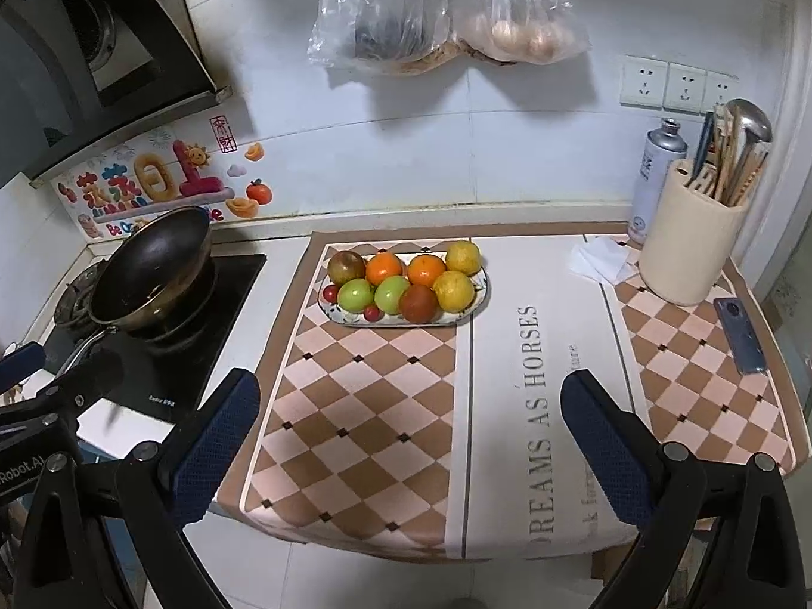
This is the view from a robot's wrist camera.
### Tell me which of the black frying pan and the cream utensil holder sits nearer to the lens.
The cream utensil holder is in front.

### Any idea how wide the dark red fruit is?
I'd put it at 6 centimetres.

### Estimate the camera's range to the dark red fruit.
About 51 centimetres.

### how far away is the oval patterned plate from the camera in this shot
Maybe 55 centimetres.

